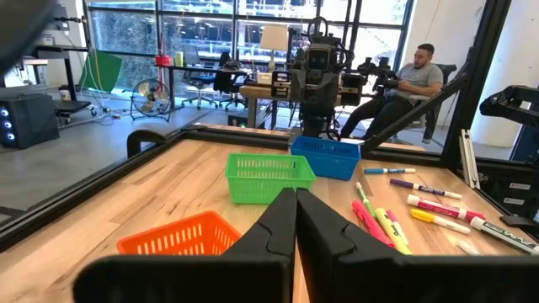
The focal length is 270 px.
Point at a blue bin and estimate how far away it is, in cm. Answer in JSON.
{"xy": [333, 156], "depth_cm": 57.5}
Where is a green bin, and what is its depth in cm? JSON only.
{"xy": [281, 168], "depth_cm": 55.2}
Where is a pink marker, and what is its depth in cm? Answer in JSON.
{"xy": [457, 213], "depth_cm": 46.7}
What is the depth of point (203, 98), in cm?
443.0
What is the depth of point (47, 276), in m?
0.299
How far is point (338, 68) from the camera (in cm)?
57.3
